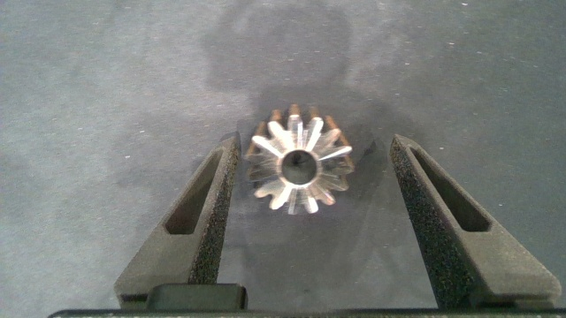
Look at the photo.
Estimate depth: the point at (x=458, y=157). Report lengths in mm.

135 millimeters

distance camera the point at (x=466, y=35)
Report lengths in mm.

117 millimeters

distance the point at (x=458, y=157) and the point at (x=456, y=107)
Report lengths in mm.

25 millimeters

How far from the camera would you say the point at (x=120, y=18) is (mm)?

117 millimeters

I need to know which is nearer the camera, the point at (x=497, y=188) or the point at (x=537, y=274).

the point at (x=537, y=274)

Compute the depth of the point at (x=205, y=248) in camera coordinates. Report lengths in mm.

77 millimeters

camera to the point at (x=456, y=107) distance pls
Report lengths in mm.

127 millimeters

